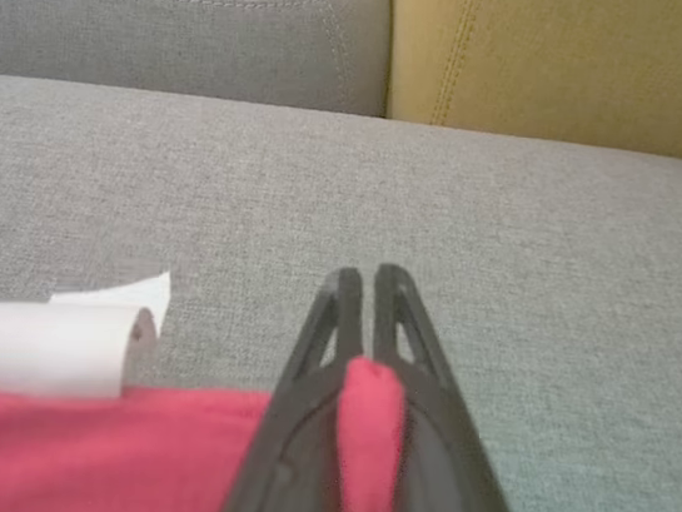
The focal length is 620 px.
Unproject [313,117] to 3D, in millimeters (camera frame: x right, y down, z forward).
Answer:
(-12, -61, 270)

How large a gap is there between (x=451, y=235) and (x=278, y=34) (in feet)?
0.75

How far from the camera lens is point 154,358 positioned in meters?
0.17

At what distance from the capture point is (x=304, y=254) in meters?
0.20

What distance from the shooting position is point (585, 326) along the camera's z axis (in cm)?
19.4

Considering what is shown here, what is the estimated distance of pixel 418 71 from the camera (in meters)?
0.38

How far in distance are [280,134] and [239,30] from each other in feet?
0.53

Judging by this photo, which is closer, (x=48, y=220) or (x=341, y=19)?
(x=48, y=220)

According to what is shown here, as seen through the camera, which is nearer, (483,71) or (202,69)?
(483,71)

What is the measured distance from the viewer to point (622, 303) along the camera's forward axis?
20.3 centimetres

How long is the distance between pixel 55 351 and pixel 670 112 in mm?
332

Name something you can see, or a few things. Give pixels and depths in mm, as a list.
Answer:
- curled white tag [34,347]: 137 mm

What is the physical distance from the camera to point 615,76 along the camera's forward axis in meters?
0.32

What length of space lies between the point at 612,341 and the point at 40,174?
0.20m

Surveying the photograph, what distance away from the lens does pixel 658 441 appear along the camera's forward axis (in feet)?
0.56

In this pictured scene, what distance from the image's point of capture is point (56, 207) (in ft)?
0.65

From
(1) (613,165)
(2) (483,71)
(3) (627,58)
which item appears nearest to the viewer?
(1) (613,165)

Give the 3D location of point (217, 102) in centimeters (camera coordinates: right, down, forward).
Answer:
(-5.5, -6.9, 27.5)
